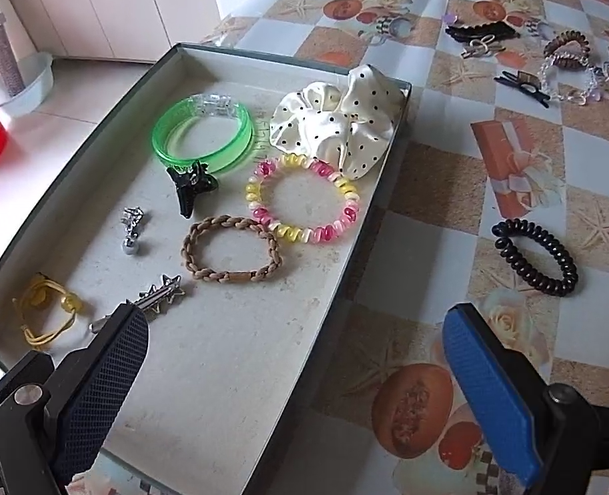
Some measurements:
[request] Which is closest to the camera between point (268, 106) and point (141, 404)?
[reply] Point (141, 404)
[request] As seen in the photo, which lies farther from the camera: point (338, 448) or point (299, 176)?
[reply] Point (299, 176)
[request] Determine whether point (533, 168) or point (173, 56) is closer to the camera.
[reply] Point (533, 168)
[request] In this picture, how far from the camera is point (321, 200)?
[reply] Approx. 265 mm
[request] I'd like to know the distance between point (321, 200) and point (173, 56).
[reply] Approx. 194 mm
